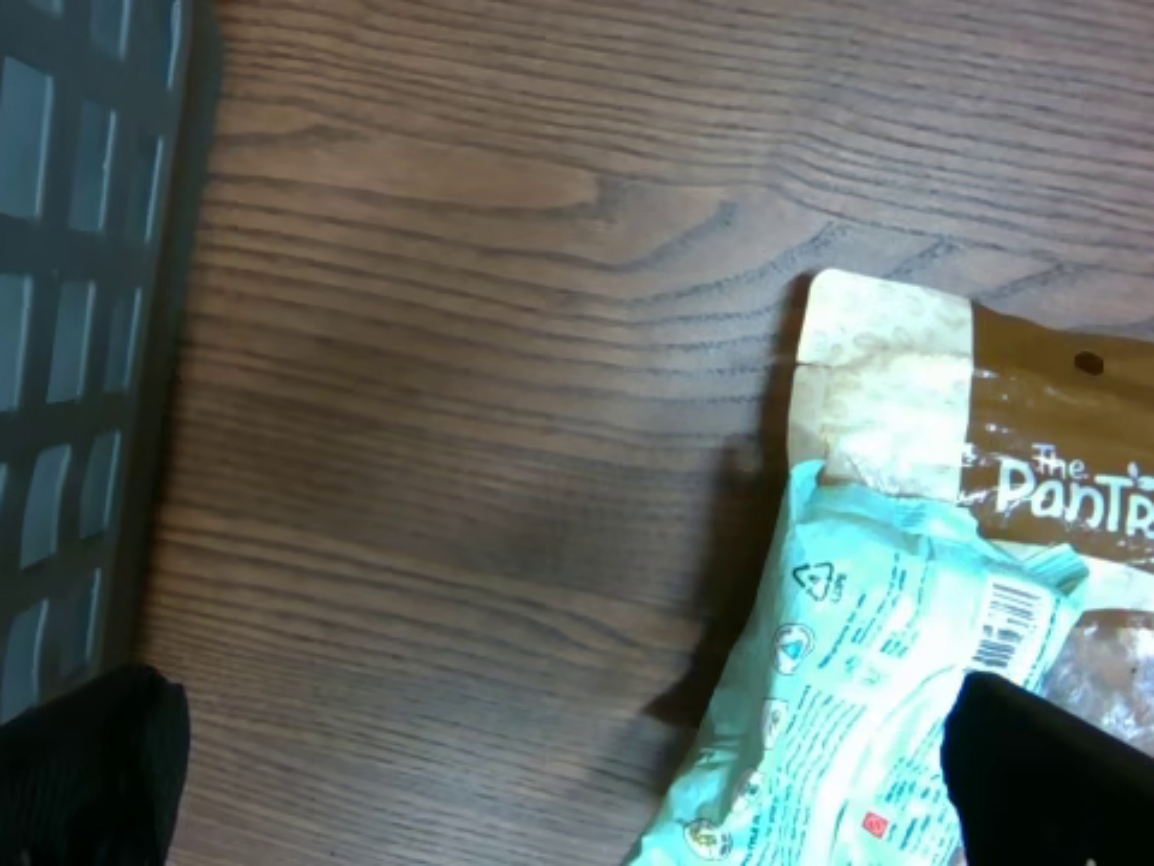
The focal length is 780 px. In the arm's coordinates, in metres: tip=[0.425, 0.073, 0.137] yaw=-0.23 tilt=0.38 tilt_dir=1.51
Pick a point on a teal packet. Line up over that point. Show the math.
Teal packet: at (900, 604)
Spot straight below the gripper: (577, 507)
Error right in the image ≈ 0.077 m
Error up in the image ≈ -0.012 m
Image right, in the arm's axes = (cos(yaw), sin(yaw)) = (cos(-0.23), sin(-0.23)) = (0.974, -0.228)
Image up, in the arm's axes = (-sin(yaw), cos(yaw)) = (0.228, 0.974)
Move = error right · image right + error up · image up = 0.077 · (0.974, -0.228) + (-0.012) · (0.228, 0.974) = (0.072, -0.029) m
New position = tip + move = (0.425, 0.073) + (0.072, -0.029) = (0.497, 0.044) m
Distance to move = √(0.072² + (-0.029)²) = 0.078 m
Lined up before the move (within 0.02 m)? 0.078 ≥ 0.02, so no
